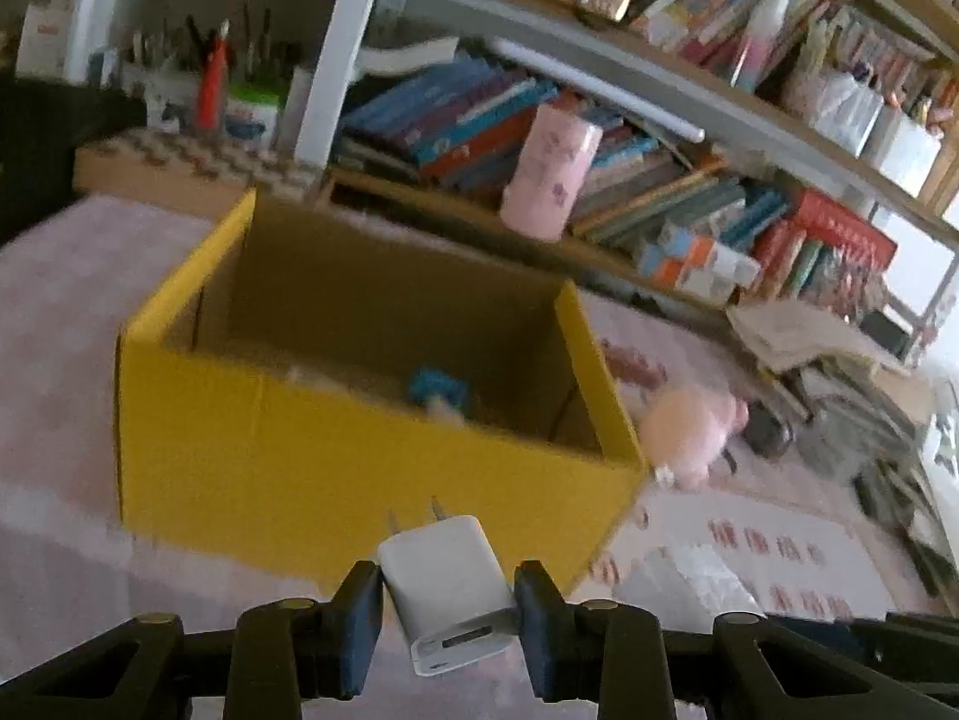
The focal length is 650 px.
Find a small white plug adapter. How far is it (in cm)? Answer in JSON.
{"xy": [447, 593], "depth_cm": 13.4}
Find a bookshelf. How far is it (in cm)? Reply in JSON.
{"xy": [624, 110], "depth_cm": 77.2}
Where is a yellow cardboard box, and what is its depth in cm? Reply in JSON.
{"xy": [314, 464], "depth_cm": 27.2}
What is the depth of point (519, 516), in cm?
29.2
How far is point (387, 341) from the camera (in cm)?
47.6
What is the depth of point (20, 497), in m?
0.29
